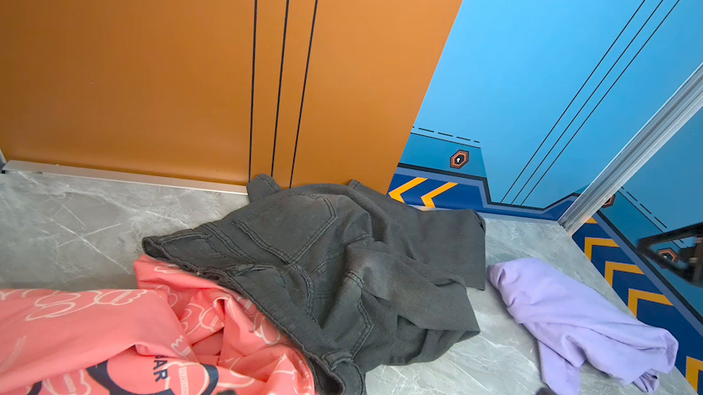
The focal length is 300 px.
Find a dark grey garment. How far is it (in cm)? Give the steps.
Position in the image: (355, 268)
Edges: (144, 238), (477, 323)
Size in the image = √((477 − 144)² + (323 − 238)²) = 344 px
Real size ≈ 43.8 cm
Depth = focal length × real size / size in the image = 300 × 43.8 / 344 = 38.2 cm
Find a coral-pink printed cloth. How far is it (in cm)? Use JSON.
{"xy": [96, 369], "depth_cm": 20.1}
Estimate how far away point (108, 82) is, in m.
0.40
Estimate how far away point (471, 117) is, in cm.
58.4
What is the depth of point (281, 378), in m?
0.22
